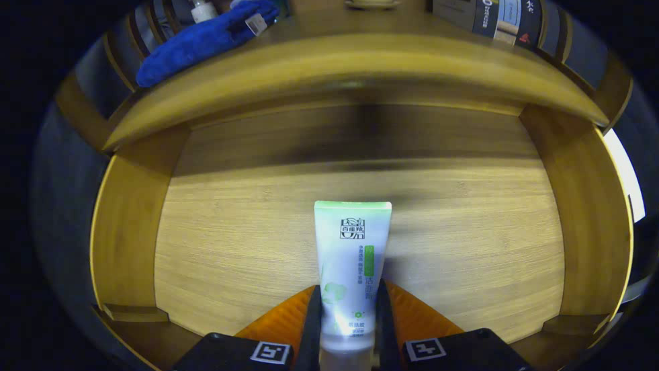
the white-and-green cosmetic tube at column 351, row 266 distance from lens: 11.7 centimeters
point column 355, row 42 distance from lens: 14.9 centimeters
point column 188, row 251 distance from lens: 22.5 centimeters
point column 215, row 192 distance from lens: 25.6 centimeters
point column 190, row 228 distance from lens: 23.9 centimeters
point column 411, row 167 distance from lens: 22.9 centimeters
